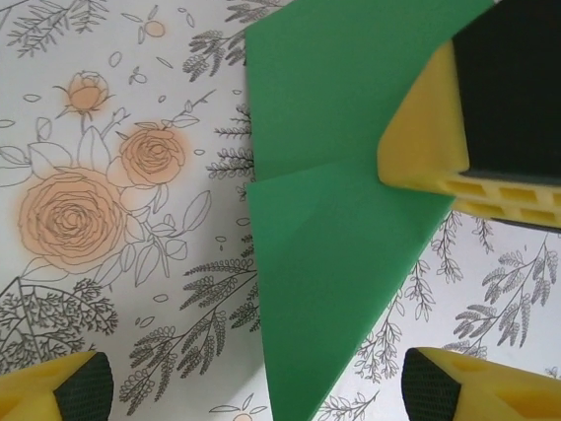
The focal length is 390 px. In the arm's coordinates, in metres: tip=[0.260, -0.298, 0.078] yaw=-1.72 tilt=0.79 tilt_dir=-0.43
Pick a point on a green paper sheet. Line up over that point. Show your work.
Green paper sheet: at (336, 60)
Going straight down, the gripper lands at: (212, 359)
Error right in the image ~ 0.046 m
Error up in the image ~ 0.121 m
Image right, in the arm's axes = (cos(yaw), sin(yaw)) = (cos(-1.72), sin(-1.72)) = (-0.149, -0.989)
Image up, in the arm's axes = (-sin(yaw), cos(yaw)) = (0.989, -0.149)
Move = error right * image right + error up * image up = 0.046 * (-0.149, -0.989) + 0.121 * (0.989, -0.149) = (0.113, -0.064) m
New position = tip + move = (0.260, -0.298) + (0.113, -0.064) = (0.373, -0.362) m
Length of the move = sqrt(0.113**2 + (-0.064)**2) = 0.130 m
Lined up before moving (within 0.02 m)? 0.130 >= 0.02, so no
